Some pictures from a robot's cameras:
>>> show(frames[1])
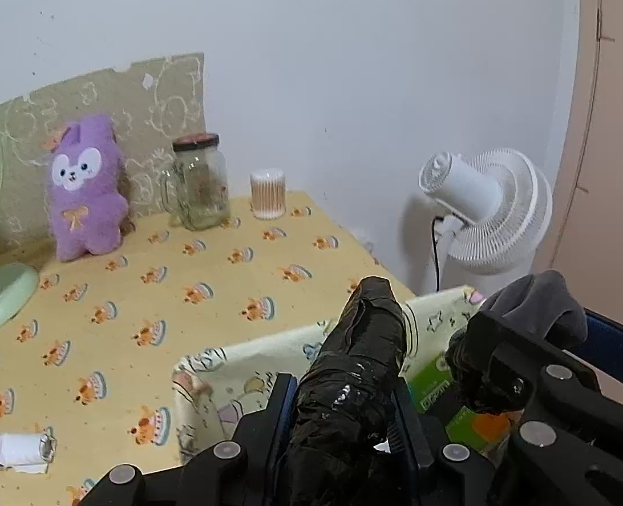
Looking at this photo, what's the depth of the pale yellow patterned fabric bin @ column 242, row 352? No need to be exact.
0.17m
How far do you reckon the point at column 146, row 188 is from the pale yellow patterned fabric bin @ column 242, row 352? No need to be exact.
0.50m
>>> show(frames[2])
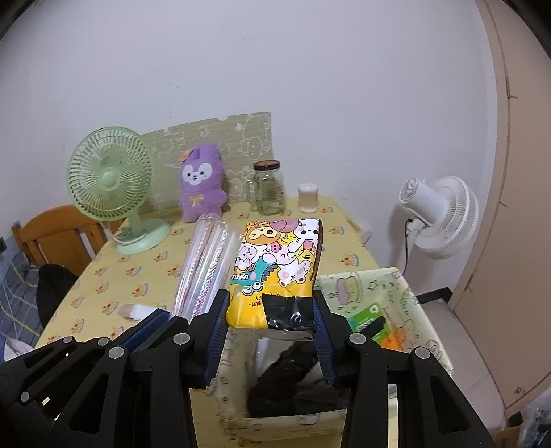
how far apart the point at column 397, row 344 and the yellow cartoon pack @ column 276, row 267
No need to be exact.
0.18m
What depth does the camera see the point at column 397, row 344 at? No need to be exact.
0.19m
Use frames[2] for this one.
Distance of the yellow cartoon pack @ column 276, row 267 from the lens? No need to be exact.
0.12m
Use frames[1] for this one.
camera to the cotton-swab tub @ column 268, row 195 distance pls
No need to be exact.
0.54m
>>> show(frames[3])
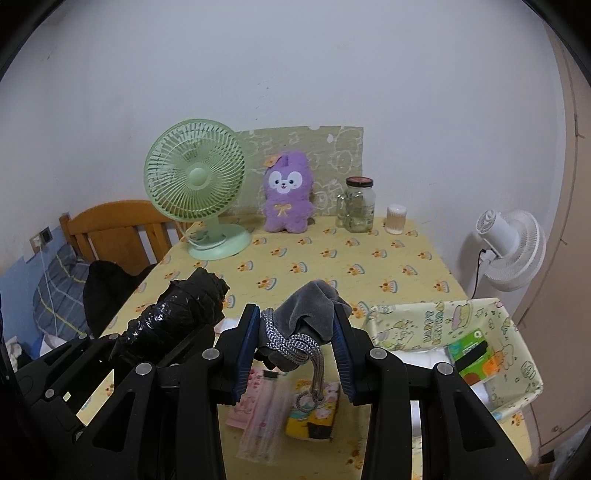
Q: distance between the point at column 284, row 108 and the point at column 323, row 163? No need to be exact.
0.20m
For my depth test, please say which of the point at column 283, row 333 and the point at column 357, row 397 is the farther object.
the point at column 283, row 333
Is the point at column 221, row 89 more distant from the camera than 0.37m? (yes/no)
yes
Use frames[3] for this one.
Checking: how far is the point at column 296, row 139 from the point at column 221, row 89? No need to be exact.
0.28m
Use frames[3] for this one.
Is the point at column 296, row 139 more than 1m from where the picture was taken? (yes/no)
no
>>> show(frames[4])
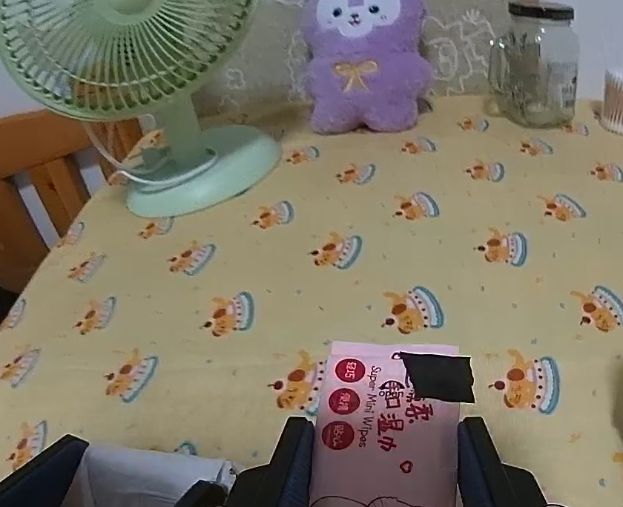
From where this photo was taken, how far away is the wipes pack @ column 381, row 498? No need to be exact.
0.10m
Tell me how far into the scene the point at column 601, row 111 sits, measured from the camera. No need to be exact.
0.44m
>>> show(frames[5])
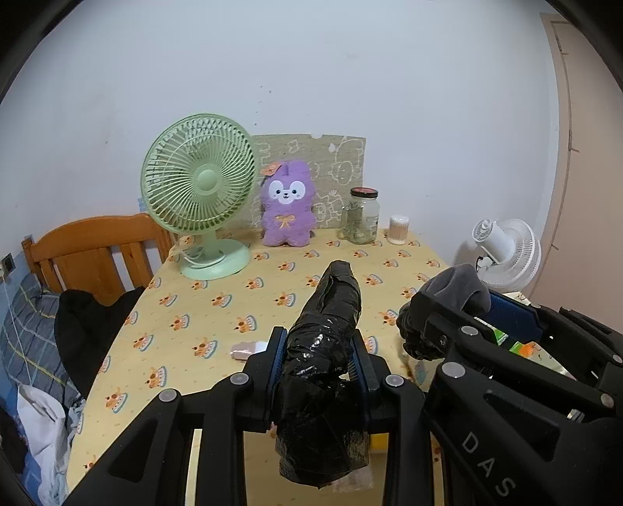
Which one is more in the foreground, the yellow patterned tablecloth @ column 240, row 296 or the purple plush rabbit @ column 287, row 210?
the yellow patterned tablecloth
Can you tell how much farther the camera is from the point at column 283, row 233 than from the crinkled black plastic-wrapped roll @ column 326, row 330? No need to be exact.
0.49m
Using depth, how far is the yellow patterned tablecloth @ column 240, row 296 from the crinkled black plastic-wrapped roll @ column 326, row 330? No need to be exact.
0.37m
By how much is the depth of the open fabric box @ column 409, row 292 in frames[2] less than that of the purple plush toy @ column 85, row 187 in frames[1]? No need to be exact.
0.24m
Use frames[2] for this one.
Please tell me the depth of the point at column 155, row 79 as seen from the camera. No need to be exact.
0.50m
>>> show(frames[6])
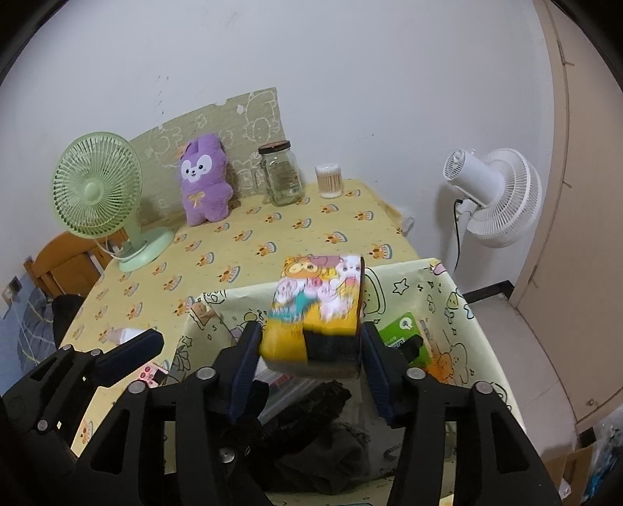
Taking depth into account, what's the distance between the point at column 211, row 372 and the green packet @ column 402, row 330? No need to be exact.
0.15m
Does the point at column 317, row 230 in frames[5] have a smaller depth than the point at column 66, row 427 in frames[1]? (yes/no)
no
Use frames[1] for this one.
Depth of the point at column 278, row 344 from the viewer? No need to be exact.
0.18m
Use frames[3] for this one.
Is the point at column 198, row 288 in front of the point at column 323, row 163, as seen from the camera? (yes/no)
yes
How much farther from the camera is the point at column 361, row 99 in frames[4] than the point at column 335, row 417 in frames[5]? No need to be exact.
0.40m
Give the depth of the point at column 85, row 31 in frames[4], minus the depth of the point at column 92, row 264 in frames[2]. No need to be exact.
-0.17m
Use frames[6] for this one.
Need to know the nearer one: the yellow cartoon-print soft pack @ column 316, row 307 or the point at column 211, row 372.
the point at column 211, row 372
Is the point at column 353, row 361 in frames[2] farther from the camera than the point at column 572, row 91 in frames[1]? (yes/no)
no
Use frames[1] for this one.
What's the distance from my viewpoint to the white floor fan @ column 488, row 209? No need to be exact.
0.63m
